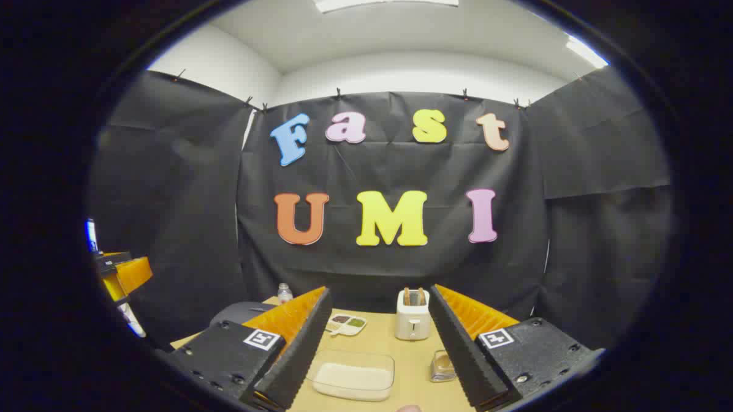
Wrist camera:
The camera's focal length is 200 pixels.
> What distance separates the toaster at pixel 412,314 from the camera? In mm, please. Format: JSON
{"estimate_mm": 556}
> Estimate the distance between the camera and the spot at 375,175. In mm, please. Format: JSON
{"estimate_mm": 1058}
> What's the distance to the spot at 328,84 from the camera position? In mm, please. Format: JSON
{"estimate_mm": 1521}
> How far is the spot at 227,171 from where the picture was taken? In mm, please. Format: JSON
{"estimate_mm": 917}
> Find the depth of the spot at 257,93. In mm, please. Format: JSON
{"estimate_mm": 1403}
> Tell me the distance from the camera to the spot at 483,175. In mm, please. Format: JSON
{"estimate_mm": 946}
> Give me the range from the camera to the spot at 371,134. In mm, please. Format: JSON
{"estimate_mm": 1088}
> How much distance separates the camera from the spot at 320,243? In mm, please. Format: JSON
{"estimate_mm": 1013}
